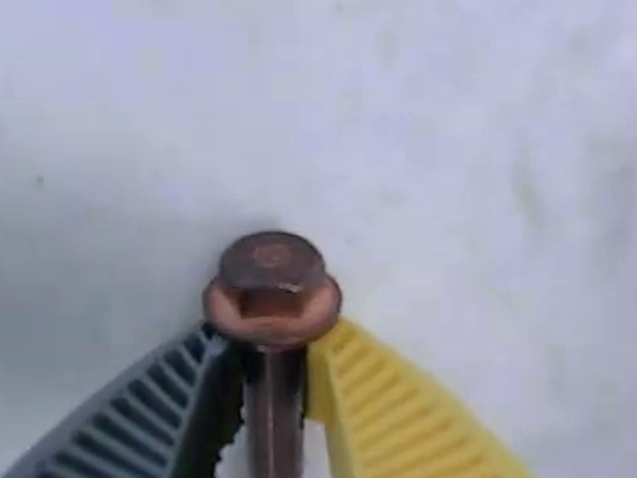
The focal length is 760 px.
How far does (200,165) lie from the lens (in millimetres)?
125

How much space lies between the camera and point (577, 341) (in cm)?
13.7

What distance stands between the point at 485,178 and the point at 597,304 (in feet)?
0.10

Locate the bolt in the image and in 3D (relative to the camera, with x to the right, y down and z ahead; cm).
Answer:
(274, 309), at (-0.7, 1.1, 11.3)

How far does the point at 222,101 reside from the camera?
12.0 centimetres

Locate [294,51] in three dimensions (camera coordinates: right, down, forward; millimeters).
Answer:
(-4, -29, 117)

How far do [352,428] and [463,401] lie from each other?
4.9 cm

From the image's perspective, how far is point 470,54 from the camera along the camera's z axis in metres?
0.12

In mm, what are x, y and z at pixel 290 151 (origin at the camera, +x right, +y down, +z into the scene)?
(-5, -14, 124)

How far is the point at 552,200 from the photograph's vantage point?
0.414 feet

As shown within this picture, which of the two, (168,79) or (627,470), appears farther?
(627,470)

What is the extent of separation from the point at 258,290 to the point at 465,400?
5.2 centimetres

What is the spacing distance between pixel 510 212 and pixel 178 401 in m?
0.06

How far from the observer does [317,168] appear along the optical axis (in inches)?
4.91

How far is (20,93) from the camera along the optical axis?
121mm

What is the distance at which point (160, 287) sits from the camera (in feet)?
0.44

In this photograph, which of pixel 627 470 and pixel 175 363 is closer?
pixel 175 363
